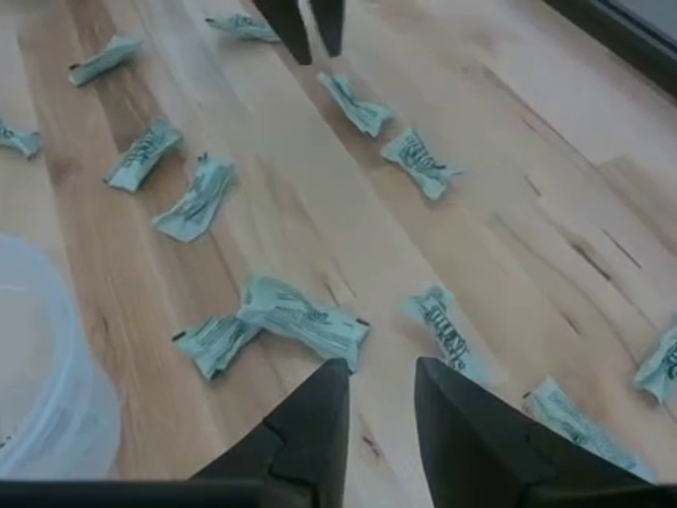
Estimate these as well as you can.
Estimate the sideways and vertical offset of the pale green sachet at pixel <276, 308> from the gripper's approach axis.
left by 3.8 centimetres and down by 3.7 centimetres
